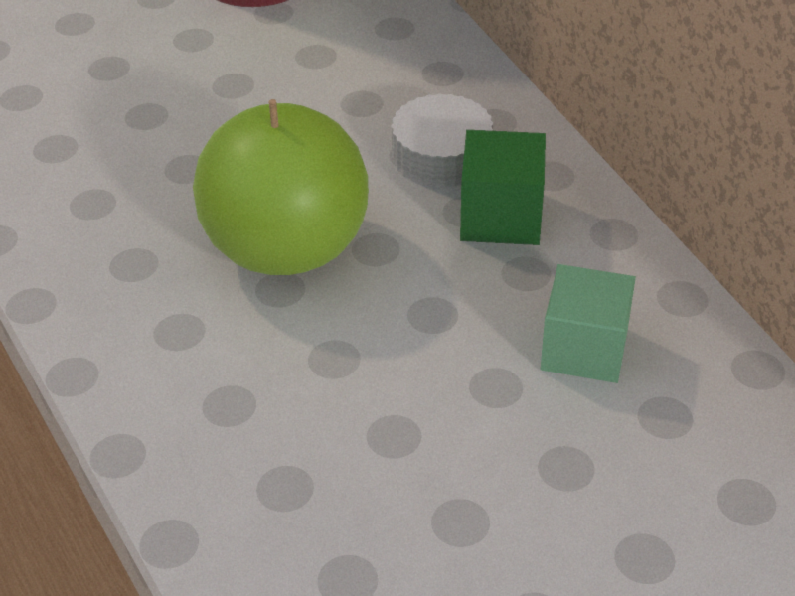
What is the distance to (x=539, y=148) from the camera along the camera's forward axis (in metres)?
0.497

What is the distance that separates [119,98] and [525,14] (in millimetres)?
171

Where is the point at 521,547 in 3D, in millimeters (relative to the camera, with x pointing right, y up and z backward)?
(37, -75, -410)

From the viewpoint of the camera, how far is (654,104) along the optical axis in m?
0.489

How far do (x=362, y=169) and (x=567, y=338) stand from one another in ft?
0.308

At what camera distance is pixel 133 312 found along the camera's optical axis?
1.581 feet

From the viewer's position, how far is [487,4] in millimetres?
589

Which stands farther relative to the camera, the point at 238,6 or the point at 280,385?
the point at 238,6

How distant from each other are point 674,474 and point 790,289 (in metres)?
0.074

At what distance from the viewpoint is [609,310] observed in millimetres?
443

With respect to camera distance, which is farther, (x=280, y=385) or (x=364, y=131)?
(x=364, y=131)

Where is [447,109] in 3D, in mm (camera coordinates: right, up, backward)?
(20, 74, -537)

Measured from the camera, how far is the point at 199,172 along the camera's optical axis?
0.471m

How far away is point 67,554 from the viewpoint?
1.238 m

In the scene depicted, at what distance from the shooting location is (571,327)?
1.448 feet

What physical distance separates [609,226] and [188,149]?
169 mm

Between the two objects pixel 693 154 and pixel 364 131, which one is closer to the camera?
pixel 693 154
